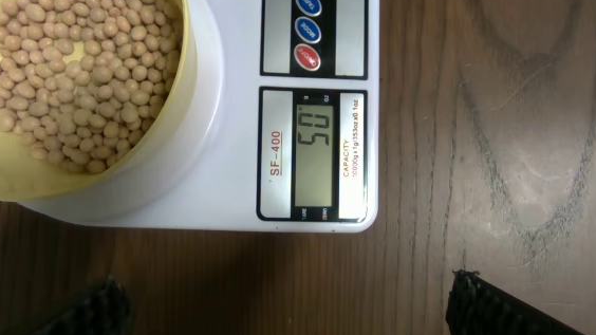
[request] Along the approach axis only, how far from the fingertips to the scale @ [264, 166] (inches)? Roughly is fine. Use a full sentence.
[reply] Along the gripper's pointing direction, the scale @ [264, 166] lies ahead of the fingertips by 3 in.
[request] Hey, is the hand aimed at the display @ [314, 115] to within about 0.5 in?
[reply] no
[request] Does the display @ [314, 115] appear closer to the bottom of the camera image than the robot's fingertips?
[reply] No.
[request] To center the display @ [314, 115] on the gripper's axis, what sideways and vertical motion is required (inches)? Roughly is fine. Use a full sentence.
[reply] The in-plane displacement from the gripper axis to the display @ [314, 115] amounts to 1 in right and 1 in up.
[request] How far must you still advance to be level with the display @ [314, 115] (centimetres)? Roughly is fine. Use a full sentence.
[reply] Measured along the approach axis, the fingertips are short of the display @ [314, 115] by 10 cm.
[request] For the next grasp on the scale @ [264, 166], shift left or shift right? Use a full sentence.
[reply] Measured against the claw, the scale @ [264, 166] lies left.
